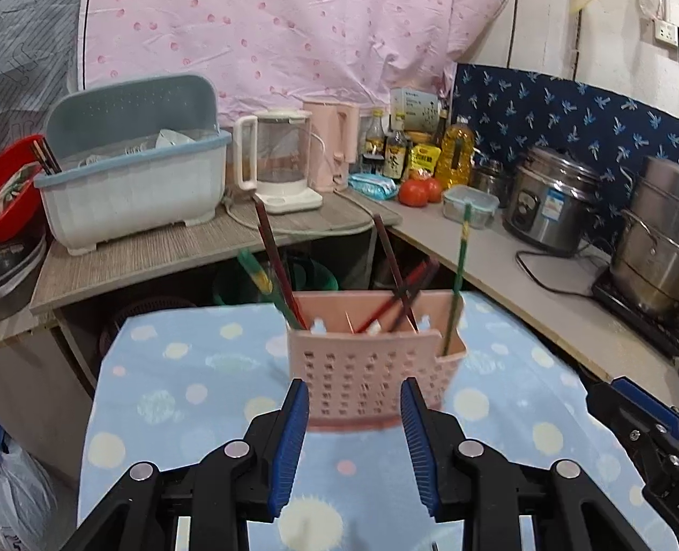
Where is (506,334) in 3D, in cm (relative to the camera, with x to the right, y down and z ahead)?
(29.4, 10.1, 52.0)

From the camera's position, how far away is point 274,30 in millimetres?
707

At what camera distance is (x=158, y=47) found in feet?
1.879

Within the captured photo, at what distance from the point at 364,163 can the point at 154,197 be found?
711mm

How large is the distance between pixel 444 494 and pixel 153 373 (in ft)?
1.409

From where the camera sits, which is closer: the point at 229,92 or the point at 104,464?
the point at 104,464

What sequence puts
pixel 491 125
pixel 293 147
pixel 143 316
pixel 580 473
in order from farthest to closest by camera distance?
pixel 491 125, pixel 293 147, pixel 143 316, pixel 580 473

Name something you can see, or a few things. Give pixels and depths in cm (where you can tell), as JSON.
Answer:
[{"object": "pink perforated utensil holder", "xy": [368, 376], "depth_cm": 30.9}, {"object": "blue dish rack", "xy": [138, 177], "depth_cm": 49.7}, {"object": "blue dotted tablecloth", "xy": [180, 397], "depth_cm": 35.6}, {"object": "rice cooker", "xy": [548, 201], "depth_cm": 70.5}, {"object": "steel steamer pot", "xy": [673, 236]}, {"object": "counter", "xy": [505, 276], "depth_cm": 63.2}]

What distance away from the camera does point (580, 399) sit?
1.276 ft

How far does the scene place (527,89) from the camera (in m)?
0.888

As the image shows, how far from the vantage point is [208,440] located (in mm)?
312

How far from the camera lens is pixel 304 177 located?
765 mm

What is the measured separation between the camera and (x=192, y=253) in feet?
1.784

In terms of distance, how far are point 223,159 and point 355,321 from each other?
468 millimetres

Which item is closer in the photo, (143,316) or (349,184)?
(143,316)

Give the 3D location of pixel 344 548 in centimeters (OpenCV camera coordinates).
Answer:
(0.1, 24.8, 22.5)

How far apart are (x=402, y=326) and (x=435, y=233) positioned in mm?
491

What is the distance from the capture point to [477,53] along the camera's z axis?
1.074 meters
